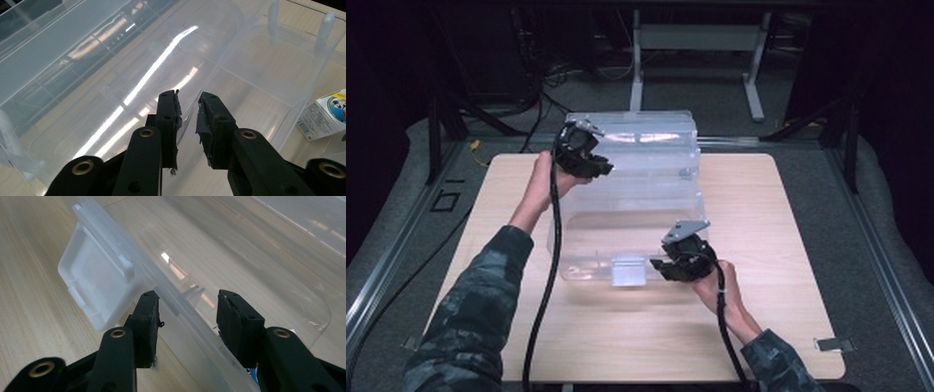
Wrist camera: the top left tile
Input: How far is the surface at (x=242, y=23) away from the small printed carton near (x=324, y=117) (inches)? Number only.
Output: 10.0
Input: Is the surface at (x=240, y=22) set back farther from the camera than the surface at (x=210, y=170)?
Output: Yes.
Input: For this image, determine the depth of the small printed carton near (x=324, y=117). [inches] Number only.
Output: 8.8
Input: From the viewpoint of this shot, is the surface at (x=13, y=148) under 5.7 inches away?
Output: No.
Input: the camera and the surface at (x=194, y=164) less than 7 inches apart?
Output: No.
Input: Determine the additional camera distance of the surface at (x=242, y=23) over the surface at (x=15, y=138). [inches] Number only.
Output: 3.2
